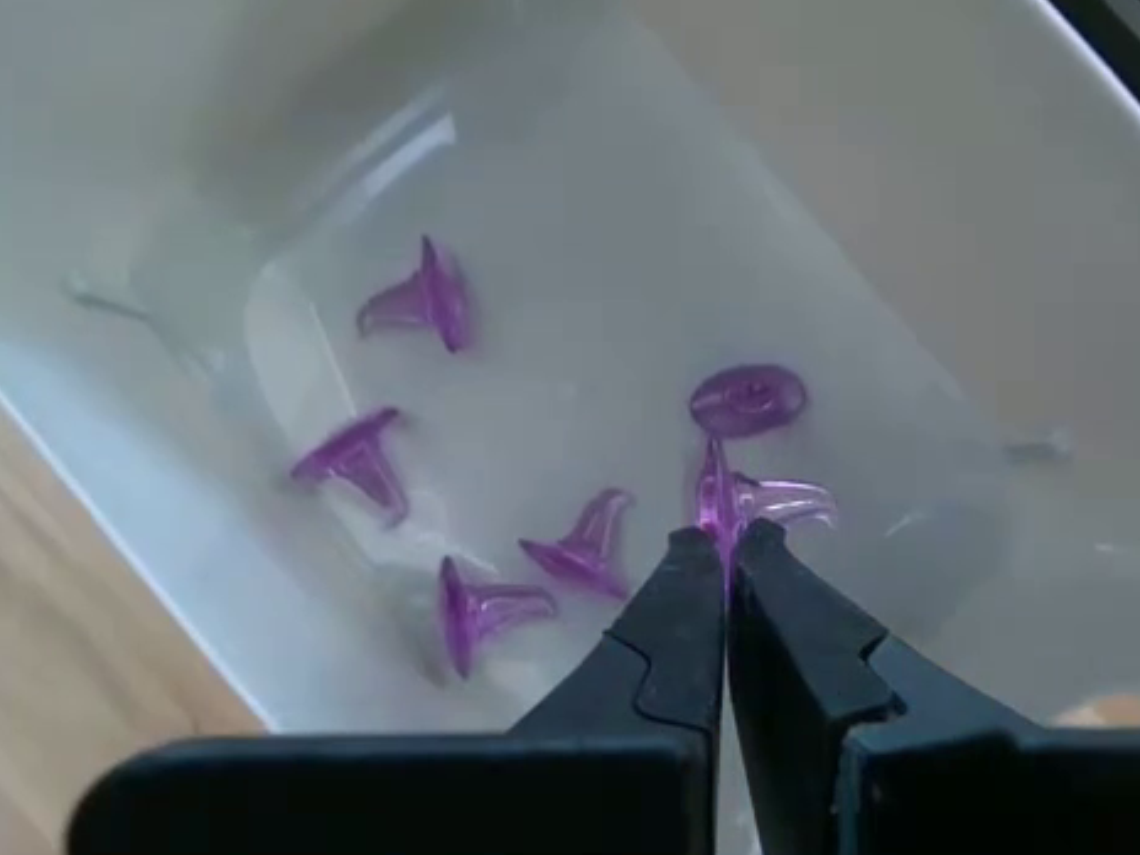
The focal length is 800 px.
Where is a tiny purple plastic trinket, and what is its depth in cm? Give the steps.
Location: (350, 455)
Opposite edges: (293, 476), (389, 466)
Span in pixels = √((389 − 293)² + (476 − 466)²) = 97 px
Physical span ≈ 2.0 cm
Distance = focal length × physical span / span in pixels = 800 × 2.0 / 97 = 16.5 cm
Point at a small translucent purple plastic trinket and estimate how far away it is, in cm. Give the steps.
Location: (748, 401)
Opposite edges: (690, 409), (805, 392)
Span in pixels = √((805 − 690)² + (409 − 392)²) = 116 px
Physical span ≈ 2.5 cm
Distance = focal length × physical span / span in pixels = 800 × 2.5 / 116 = 17.2 cm
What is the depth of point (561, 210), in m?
0.172
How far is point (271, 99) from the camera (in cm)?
16.4
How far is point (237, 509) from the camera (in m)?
0.160
